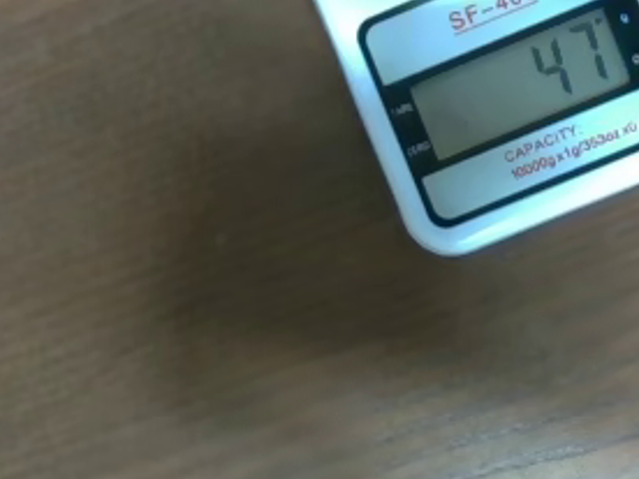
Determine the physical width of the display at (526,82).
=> 0.021 m
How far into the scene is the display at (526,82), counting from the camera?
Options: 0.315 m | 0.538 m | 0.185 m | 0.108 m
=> 0.185 m
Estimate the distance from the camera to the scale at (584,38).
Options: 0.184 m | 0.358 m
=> 0.184 m
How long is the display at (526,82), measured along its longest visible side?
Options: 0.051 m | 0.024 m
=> 0.051 m
